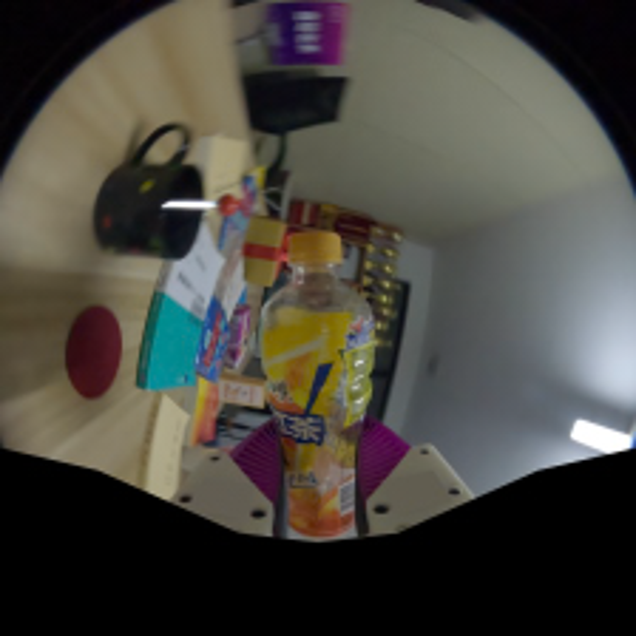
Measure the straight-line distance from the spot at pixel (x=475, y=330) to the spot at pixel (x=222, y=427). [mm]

3773mm

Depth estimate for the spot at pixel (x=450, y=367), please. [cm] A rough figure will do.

289cm

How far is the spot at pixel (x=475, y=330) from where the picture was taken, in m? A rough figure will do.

2.51m

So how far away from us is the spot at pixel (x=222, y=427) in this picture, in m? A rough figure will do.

3.38m

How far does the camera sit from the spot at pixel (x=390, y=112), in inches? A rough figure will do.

50in

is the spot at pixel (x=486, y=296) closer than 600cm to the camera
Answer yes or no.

yes

